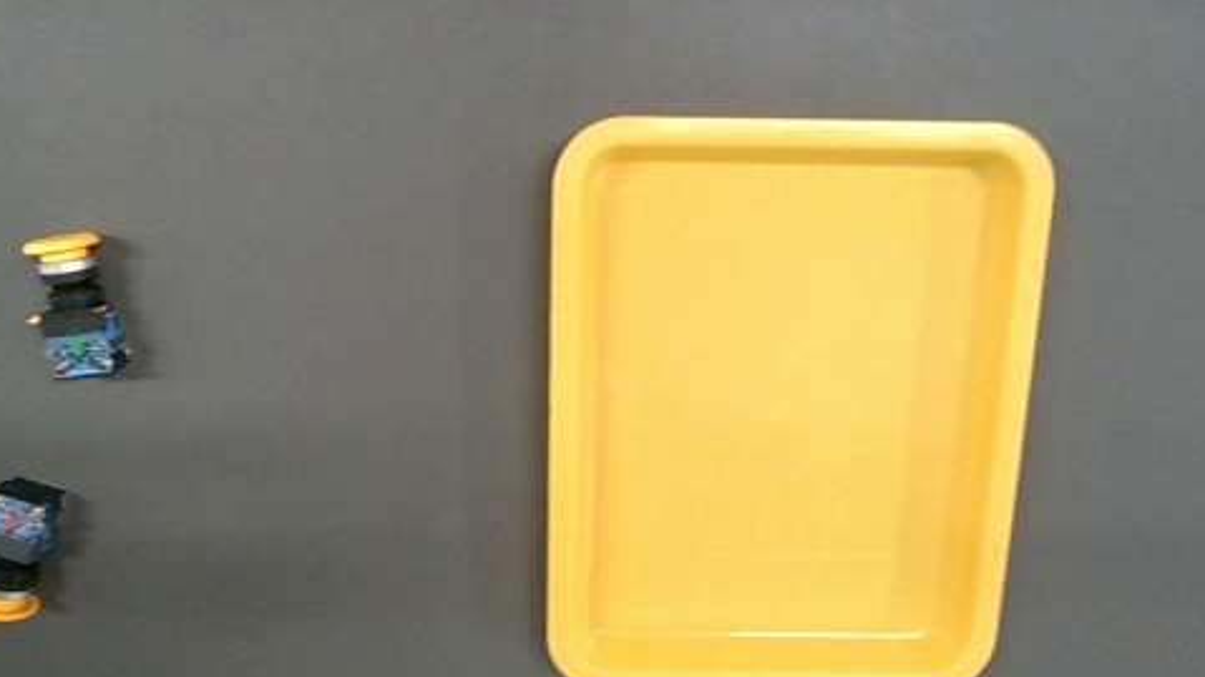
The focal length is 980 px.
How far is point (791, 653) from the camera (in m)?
0.592
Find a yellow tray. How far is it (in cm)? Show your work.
Position in the image: (796, 406)
Edges: (547, 403), (1027, 411)
Size in pixels = sqrt((1027 - 547)**2 + (411 - 403)**2) = 480 px
Physical size ~ 26.8 cm
Depth = focal length * physical size / size in pixels = 980 * 26.8 / 480 = 54.7 cm
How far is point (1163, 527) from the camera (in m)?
0.583
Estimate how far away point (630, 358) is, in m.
0.560
